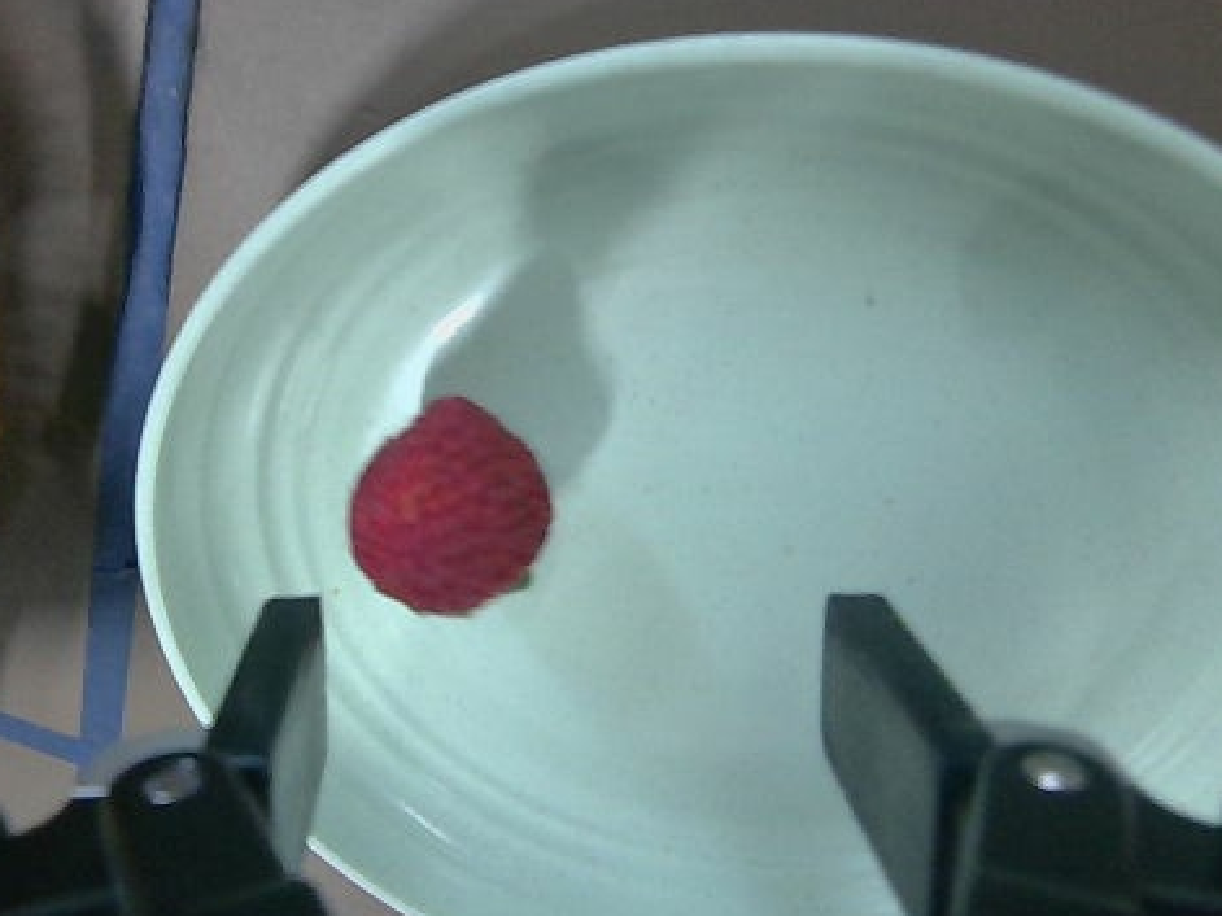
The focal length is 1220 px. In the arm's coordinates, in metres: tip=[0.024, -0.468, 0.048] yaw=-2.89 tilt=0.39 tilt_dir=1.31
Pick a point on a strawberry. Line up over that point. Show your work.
Strawberry: at (452, 512)
Where the gripper would land: (617, 455)
Gap right in the picture ≈ -0.022 m
Gap up in the picture ≈ 0.004 m
Picture right, in the arm's axes = (cos(yaw), sin(yaw)) = (cos(-2.89), sin(-2.89)) = (-0.969, -0.249)
Picture up, in the arm's axes = (-sin(yaw), cos(yaw)) = (0.249, -0.969)
Move = gap right * picture right + gap up * picture up = -0.022 * (-0.969, -0.249) + 0.004 * (0.249, -0.969) = (0.022, 0.002) m
New position = tip + move = (0.024, -0.468) + (0.022, 0.002) = (0.046, -0.466) m
Distance to move = sqrt(0.022^2 + 0.002^2) = 0.022 m
Lined up before the move (within 0.02 m)? 0.022 >= 0.02, so no
